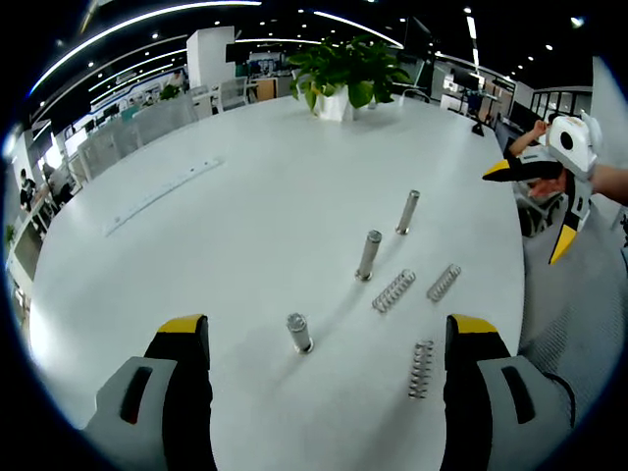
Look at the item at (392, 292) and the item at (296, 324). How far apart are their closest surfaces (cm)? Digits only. 6.1
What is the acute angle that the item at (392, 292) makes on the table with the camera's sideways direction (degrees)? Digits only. 39
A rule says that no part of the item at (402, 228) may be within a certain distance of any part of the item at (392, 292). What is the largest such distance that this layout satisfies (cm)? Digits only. 6.4
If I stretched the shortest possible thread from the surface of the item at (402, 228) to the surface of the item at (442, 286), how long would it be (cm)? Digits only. 6.9
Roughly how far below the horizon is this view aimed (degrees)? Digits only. 46
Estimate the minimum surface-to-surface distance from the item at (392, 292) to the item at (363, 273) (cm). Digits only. 2.1
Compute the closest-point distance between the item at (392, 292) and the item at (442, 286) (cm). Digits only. 1.8
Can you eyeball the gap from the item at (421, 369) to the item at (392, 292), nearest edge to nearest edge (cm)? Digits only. 4.4
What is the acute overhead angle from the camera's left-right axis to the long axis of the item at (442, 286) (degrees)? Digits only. 35
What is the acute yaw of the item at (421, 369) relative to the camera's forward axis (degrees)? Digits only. 19
